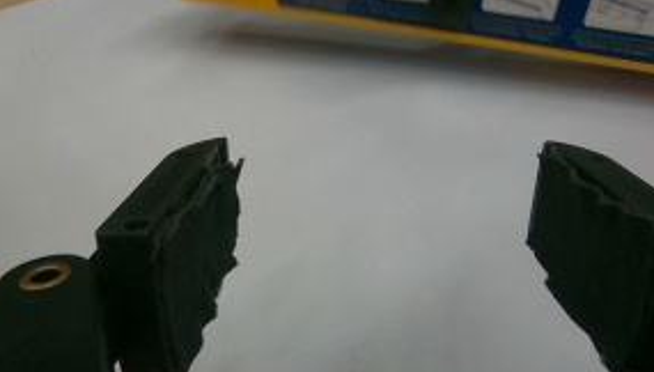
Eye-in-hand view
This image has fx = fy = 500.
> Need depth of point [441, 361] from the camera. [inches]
7.0 in.
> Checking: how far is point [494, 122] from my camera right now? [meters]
0.269 m.
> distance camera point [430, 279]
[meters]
0.200 m.
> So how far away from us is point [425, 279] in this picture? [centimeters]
20.0 cm.
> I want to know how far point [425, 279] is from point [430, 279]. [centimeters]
0.2 cm.
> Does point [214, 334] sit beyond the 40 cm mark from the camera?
No.
